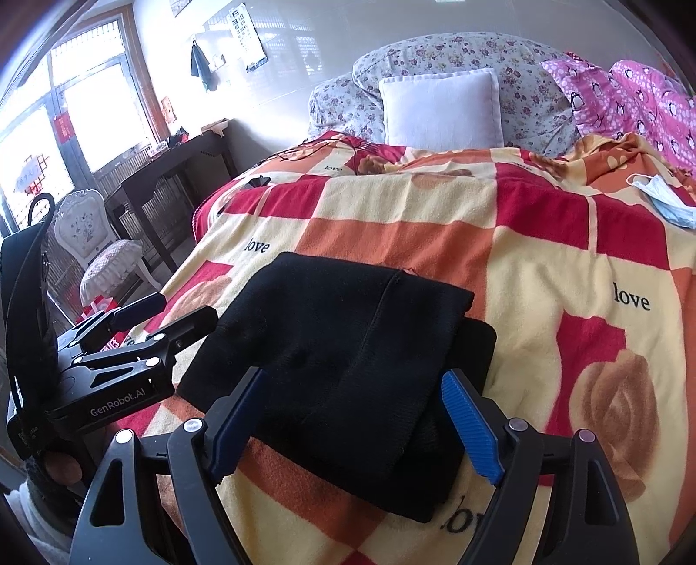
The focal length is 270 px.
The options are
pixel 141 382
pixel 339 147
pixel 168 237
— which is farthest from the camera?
pixel 168 237

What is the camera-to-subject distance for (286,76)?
1.086 m

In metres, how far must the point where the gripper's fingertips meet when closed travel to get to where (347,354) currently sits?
0.029

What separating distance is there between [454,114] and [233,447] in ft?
2.746

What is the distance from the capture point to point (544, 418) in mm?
126

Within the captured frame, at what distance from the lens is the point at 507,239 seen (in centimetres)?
23.9

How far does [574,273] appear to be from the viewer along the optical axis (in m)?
0.200

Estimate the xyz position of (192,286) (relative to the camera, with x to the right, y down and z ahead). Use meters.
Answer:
(-0.251, -0.019, 0.365)

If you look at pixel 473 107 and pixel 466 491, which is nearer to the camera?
pixel 466 491

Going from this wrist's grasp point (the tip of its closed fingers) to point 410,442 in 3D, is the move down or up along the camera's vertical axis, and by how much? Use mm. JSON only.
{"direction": "down", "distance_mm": 34}

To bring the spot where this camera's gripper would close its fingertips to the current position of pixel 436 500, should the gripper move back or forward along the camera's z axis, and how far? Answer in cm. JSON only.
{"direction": "back", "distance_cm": 2.3}

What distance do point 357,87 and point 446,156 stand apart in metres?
0.588

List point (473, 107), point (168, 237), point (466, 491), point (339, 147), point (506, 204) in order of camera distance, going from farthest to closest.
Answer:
1. point (168, 237)
2. point (339, 147)
3. point (473, 107)
4. point (506, 204)
5. point (466, 491)

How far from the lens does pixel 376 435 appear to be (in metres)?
0.121

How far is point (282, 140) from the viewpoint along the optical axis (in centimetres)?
143.3

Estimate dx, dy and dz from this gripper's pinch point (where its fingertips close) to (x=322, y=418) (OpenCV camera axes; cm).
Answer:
(-1.8, 2.8, 0.5)

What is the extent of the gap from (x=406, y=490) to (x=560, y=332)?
160mm

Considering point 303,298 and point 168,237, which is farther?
point 168,237

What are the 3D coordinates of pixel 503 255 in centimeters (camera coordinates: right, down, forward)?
(15.2, -4.4, 23.8)

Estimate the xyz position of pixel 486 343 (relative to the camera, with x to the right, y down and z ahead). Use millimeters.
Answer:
(86, 29, 157)

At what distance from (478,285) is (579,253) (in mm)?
134

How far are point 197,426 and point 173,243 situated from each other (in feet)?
8.773

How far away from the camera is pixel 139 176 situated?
1.061 m

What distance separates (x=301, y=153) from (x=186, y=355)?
0.787 meters

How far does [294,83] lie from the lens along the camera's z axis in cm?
110.7

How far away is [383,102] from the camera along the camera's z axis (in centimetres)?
73.8

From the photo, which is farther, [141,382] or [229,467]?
[141,382]
